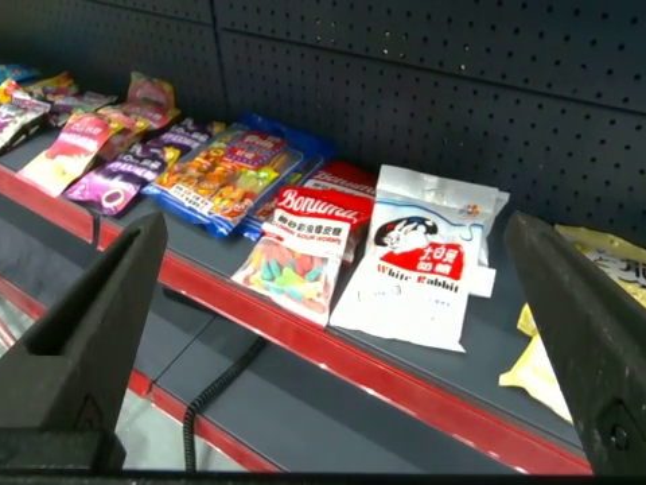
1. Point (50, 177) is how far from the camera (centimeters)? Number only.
65.8
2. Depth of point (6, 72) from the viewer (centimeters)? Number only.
91.6
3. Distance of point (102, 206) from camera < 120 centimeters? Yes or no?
yes
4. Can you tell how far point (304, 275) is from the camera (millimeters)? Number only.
506
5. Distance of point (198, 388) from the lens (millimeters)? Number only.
850
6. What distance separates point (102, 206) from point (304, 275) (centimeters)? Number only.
31.4
